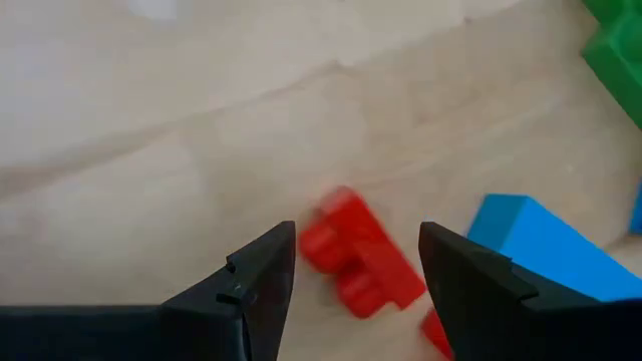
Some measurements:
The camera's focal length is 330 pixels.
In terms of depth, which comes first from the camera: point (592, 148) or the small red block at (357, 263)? The small red block at (357, 263).
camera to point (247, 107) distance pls 17.6 centimetres.
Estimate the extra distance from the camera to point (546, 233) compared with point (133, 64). 2.9 centimetres.
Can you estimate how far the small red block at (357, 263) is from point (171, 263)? 9.8 centimetres.
